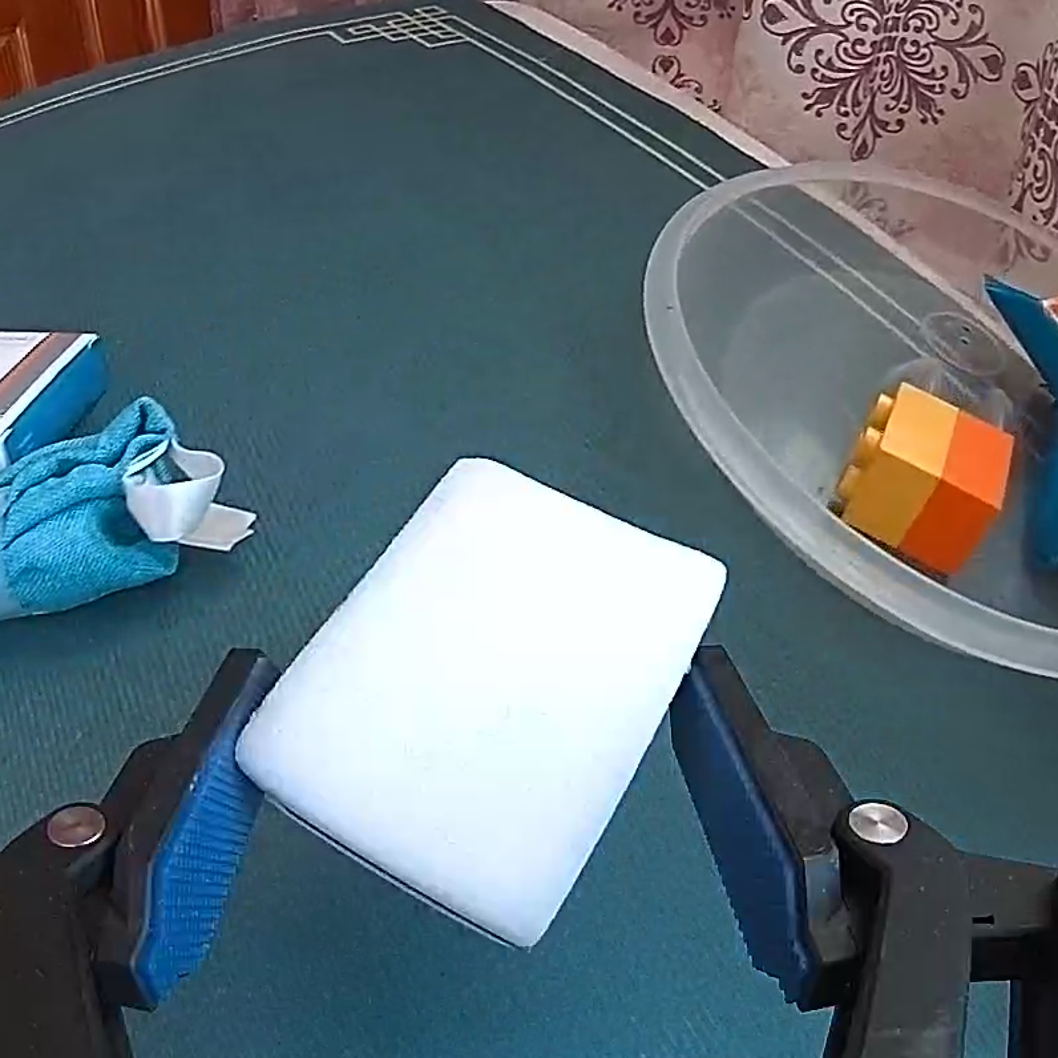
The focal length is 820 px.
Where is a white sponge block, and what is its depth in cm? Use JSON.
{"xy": [465, 723], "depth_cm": 9.7}
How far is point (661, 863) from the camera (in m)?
0.156
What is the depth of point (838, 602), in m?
0.201
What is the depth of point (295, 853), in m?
0.156
